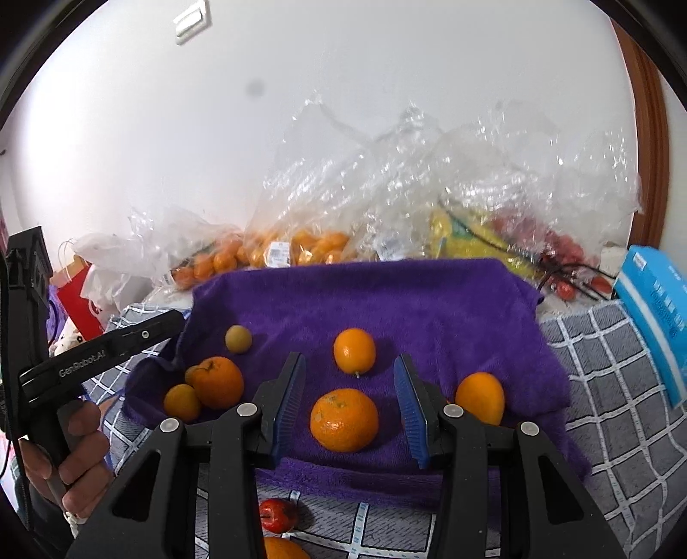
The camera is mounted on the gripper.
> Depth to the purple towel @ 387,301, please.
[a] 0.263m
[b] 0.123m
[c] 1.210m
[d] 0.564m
[a]
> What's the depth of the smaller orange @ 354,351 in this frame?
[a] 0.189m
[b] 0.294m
[a]
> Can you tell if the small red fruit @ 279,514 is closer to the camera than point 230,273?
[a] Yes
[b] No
[a]
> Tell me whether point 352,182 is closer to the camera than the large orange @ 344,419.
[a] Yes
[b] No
[b]
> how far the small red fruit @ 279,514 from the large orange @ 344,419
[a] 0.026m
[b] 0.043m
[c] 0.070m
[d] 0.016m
[c]
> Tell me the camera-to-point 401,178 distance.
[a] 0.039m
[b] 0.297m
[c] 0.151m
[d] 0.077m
[b]
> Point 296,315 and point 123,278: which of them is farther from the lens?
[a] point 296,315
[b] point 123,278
[b]
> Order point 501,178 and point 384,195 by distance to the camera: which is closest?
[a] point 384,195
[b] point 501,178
[b]
